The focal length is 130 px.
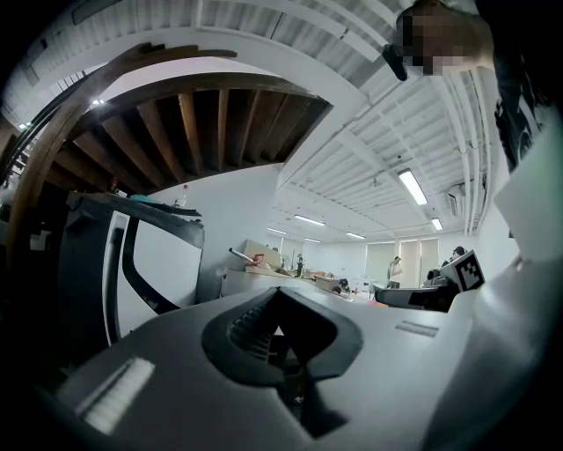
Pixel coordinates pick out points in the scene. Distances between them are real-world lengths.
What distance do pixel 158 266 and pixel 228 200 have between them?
5.013 ft

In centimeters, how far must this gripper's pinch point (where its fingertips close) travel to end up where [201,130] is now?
150.1

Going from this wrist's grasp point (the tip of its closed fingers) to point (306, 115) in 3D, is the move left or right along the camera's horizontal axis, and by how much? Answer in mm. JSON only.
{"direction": "right", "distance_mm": 330}

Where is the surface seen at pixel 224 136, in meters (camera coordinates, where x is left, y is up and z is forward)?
(0.564, 0.947, 1.225)

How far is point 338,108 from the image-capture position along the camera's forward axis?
3.259 ft

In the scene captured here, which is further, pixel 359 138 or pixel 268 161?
pixel 268 161

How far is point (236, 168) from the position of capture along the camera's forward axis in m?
1.832

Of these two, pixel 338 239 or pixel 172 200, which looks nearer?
pixel 172 200

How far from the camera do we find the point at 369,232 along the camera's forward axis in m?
5.050

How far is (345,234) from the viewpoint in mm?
5481

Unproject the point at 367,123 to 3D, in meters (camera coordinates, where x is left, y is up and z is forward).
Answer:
(-1.153, 1.286, 1.271)

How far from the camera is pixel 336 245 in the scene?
5680 millimetres

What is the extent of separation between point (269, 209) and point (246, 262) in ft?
3.508

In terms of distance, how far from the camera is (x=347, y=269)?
5.301 meters

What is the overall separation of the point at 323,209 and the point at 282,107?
3346 millimetres

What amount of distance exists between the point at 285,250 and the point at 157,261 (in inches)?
197.56

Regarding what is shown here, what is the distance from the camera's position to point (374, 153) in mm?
1672

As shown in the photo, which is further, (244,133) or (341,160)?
(341,160)

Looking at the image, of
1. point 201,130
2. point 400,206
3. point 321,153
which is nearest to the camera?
point 201,130

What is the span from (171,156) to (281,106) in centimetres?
118.7

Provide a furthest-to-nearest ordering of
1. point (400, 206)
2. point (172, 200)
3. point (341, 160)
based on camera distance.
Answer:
point (400, 206) > point (341, 160) > point (172, 200)

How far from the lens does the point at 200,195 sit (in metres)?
1.631

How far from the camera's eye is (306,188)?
320.6 centimetres

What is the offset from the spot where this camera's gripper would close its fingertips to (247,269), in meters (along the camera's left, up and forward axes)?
(0.260, -0.338, 0.974)

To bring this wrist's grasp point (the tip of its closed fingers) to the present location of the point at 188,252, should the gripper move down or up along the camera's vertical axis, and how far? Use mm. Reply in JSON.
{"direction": "down", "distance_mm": 63}

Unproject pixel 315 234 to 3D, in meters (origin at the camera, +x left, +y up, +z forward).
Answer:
(-1.591, -0.449, 5.425)

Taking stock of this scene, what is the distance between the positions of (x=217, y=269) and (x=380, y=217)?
4.733 metres
